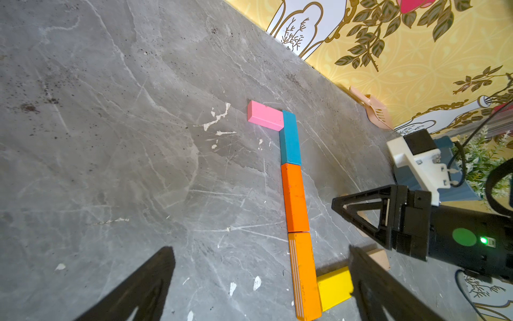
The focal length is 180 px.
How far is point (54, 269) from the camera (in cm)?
12.9
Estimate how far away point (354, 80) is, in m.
0.506
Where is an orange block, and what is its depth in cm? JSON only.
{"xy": [296, 214], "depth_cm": 24.4}
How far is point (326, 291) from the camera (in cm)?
22.6
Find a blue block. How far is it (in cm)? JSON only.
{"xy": [289, 137], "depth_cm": 28.9}
